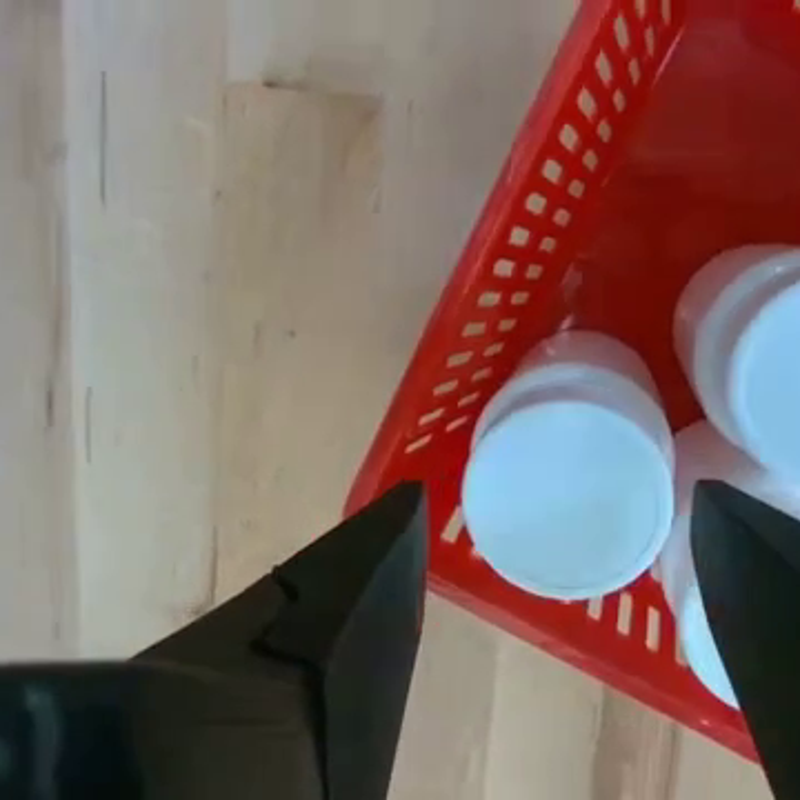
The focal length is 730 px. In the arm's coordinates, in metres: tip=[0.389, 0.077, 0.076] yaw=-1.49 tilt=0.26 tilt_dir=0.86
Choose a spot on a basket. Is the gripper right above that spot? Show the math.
Basket: at (705, 98)
Going straight down, the gripper lands at: (586, 491)
Error right in the picture ≈ 0.021 m
Error up in the picture ≈ 0.076 m
Picture right, in the arm's axes = (cos(yaw), sin(yaw)) = (cos(-1.49), sin(-1.49)) = (0.081, -0.997)
Picture up, in the arm's axes = (-sin(yaw), cos(yaw)) = (0.997, 0.081)
Move = error right · picture right + error up · picture up = 0.021 · (0.081, -0.997) + 0.076 · (0.997, 0.081) = (0.077, -0.015) m
New position = tip + move = (0.389, 0.077) + (0.077, -0.015) = (0.466, 0.062) m
Length of the move = √(0.077² + (-0.015)²) = 0.078 m
Lined up (within 0.02 m)? 0.078 ≥ 0.02, so no
